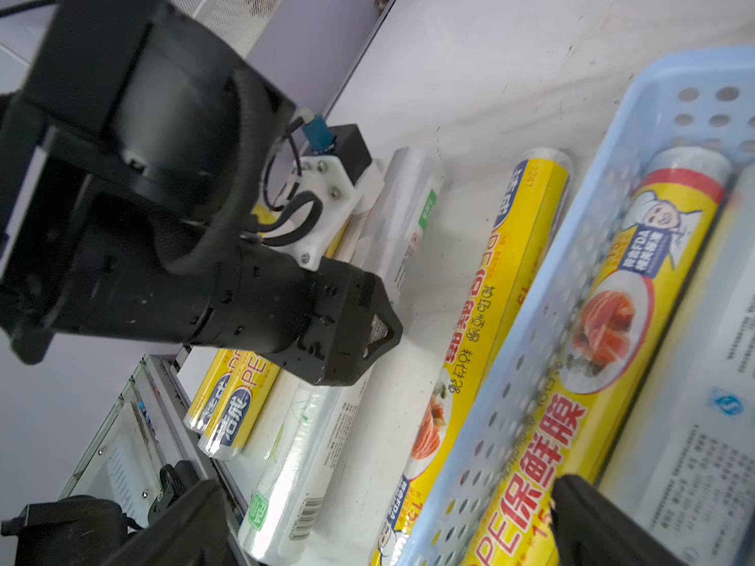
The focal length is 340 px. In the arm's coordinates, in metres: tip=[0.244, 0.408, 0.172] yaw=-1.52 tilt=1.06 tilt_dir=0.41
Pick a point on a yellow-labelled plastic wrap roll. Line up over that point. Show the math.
Yellow-labelled plastic wrap roll: pixel (509, 565)
Spot straight below the gripper: (501, 498)
Gap right in the image ≈ 0.001 m
Gap up in the image ≈ -0.027 m
Image right, in the arm's axes = (cos(yaw), sin(yaw)) = (cos(-1.52), sin(-1.52)) = (0.051, -0.999)
Image up, in the arm's axes = (-sin(yaw), cos(yaw)) = (0.999, 0.051)
Move = gap right × image right + gap up × image up = 0.001 × (0.051, -0.999) + (-0.027) × (0.999, 0.051) = (-0.027, -0.002) m
Goal = tip + move = (0.244, 0.408) + (-0.027, -0.002) = (0.217, 0.406) m
Length of the move = √((-0.027)² + (-0.002)²) = 0.027 m
Lined up before moving (within 0.02 m)? 0.027 ≥ 0.02, so no
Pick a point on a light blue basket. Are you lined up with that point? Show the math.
Light blue basket: pixel (751, 103)
Spot straight below the gripper: (501, 498)
Gap right in the image ≈ 0.150 m
Gap up in the image ≈ 0.156 m
Image right, in the arm's axes = (cos(yaw), sin(yaw)) = (cos(-1.52), sin(-1.52)) = (0.051, -0.999)
Image up, in the arm's axes = (-sin(yaw), cos(yaw)) = (0.999, 0.051)
Move = gap right × image right + gap up × image up = 0.150 × (0.051, -0.999) + 0.156 × (0.999, 0.051) = (0.163, -0.142) m
Goal = tip + move = (0.244, 0.408) + (0.163, -0.142) = (0.407, 0.266) m
Length of the move = √(0.163² + (-0.142)²) = 0.216 m
Lined up (within 0.02 m)? 0.216 ≥ 0.02, so no
